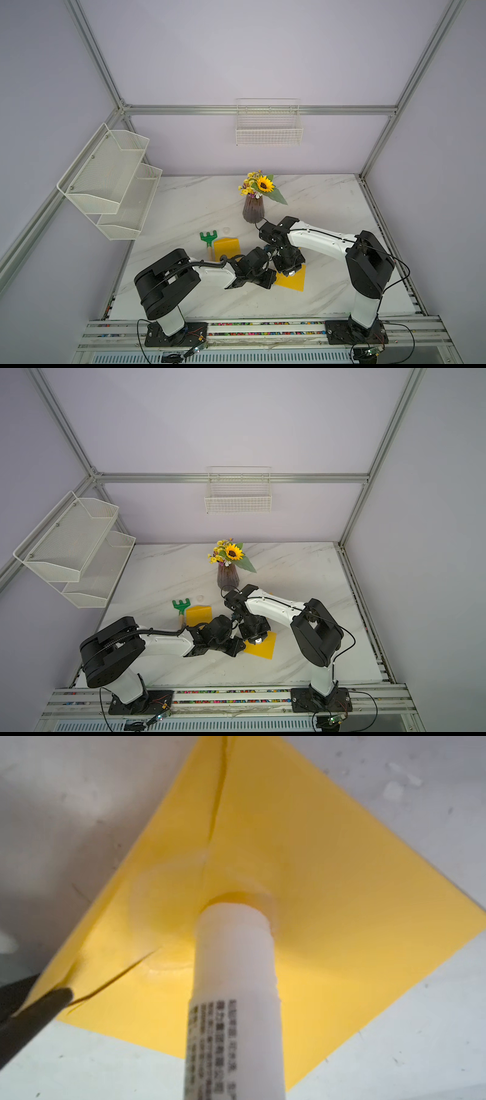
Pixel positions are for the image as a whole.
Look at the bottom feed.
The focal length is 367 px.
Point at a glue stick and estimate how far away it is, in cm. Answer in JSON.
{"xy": [231, 986], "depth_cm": 9.2}
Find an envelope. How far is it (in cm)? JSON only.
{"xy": [347, 896], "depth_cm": 11.2}
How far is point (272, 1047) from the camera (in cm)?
8.8
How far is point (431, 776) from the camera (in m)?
0.093
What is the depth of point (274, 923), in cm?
11.6
